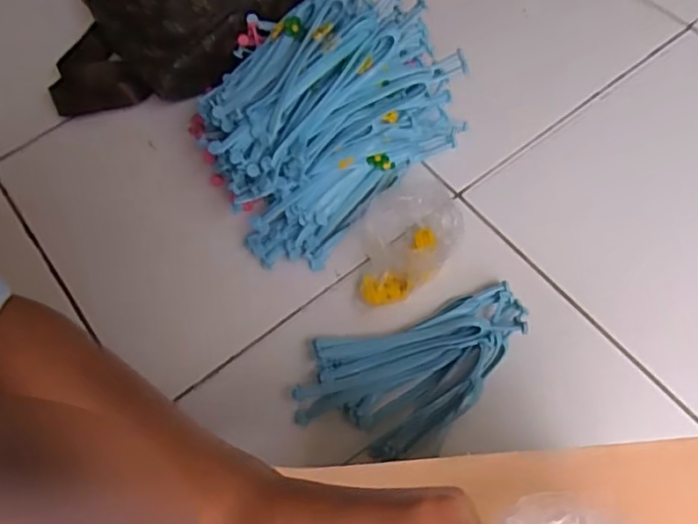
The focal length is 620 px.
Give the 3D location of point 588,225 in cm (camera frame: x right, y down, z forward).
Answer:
(32.9, -5.0, 83.9)

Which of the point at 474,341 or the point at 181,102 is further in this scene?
the point at 181,102

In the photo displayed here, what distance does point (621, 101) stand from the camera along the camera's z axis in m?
0.800

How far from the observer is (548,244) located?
859 mm

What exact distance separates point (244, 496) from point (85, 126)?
67.0 cm

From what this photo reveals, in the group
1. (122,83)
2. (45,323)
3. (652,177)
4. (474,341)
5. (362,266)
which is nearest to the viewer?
(45,323)

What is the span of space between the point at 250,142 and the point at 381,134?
0.424ft

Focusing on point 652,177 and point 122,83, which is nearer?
point 122,83

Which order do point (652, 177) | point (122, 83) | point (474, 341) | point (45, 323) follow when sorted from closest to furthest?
point (45, 323) < point (474, 341) < point (122, 83) < point (652, 177)

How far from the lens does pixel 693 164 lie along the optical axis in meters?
0.784

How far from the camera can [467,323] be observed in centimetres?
58.0

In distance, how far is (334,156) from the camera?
0.612 metres

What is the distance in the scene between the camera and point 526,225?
872 millimetres

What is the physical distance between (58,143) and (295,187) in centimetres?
34.3

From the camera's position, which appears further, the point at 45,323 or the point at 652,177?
the point at 652,177

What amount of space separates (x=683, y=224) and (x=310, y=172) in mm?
513

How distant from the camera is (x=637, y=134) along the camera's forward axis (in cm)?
80.3

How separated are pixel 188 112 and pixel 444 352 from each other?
41.3cm

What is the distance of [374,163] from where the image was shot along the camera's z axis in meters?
0.636

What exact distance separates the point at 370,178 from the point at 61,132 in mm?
397

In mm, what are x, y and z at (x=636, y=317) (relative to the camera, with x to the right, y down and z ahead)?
(391, 76, 825)

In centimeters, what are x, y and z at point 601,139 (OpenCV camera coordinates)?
(34.0, -16.4, 82.2)

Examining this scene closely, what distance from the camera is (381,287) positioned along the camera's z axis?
609mm
